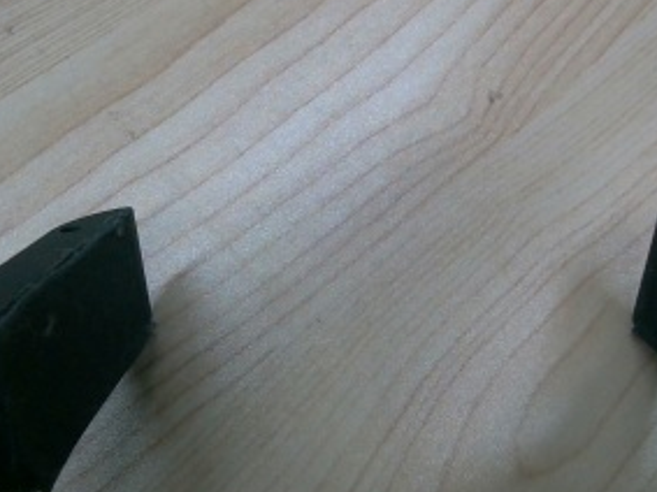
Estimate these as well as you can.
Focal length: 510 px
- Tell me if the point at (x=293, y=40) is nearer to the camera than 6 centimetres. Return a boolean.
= false
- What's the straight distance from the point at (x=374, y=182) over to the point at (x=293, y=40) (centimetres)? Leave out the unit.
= 4.3
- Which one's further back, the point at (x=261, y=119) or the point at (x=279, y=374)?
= point at (x=261, y=119)
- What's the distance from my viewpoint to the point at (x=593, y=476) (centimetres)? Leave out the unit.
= 8.3
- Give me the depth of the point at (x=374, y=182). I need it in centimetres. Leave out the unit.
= 10.6
